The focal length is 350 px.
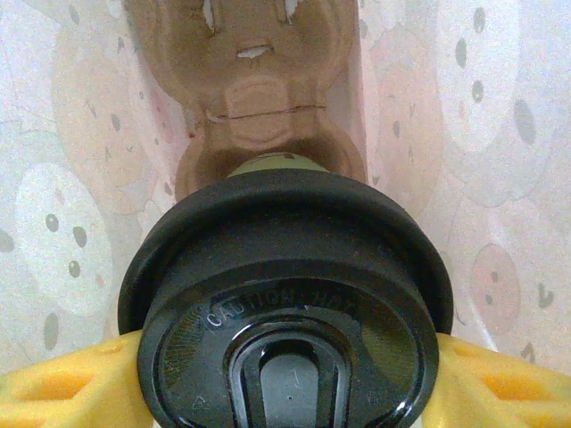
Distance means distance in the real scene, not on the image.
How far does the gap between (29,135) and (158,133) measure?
8.8cm

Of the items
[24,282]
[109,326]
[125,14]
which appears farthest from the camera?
[125,14]

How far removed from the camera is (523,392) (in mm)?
70

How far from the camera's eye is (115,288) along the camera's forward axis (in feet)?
0.42

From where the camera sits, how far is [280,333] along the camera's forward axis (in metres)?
0.07

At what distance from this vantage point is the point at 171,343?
0.241ft

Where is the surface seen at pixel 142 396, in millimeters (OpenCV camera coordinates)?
(-33, 42, 81)

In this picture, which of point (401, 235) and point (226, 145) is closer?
point (401, 235)

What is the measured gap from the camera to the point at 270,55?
0.20 meters

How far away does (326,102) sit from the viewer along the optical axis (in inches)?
7.41

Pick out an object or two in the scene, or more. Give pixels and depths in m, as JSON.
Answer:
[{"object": "bag", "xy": [80, 160], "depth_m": 0.119}]

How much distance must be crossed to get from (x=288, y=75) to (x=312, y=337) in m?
0.15

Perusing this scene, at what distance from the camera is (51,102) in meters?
0.10

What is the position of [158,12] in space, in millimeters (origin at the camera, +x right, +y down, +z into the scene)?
(-58, -94, 160)

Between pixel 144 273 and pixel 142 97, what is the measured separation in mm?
116

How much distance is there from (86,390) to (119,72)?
132 mm

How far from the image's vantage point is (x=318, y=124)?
0.634 feet

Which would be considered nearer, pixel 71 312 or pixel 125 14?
pixel 71 312
